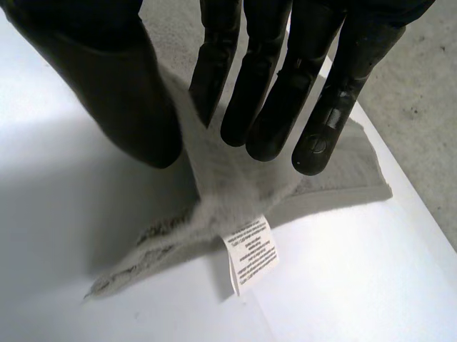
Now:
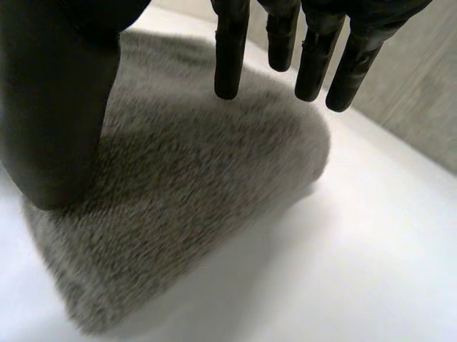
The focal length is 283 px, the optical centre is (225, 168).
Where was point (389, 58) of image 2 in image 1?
out of view
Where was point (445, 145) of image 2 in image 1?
[369, 86]
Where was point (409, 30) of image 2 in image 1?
out of view
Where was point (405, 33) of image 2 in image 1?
out of view
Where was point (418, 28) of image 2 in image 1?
out of view
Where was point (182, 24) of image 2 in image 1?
out of view
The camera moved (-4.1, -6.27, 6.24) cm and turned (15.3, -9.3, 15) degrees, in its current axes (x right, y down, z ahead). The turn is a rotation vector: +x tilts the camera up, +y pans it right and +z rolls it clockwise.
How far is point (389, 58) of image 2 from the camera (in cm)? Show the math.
In image 1: out of view, so can't triangulate
Depth ≈ 56.3 cm
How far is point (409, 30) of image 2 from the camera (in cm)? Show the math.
In image 1: out of view, so can't triangulate
Depth ≈ 53.3 cm
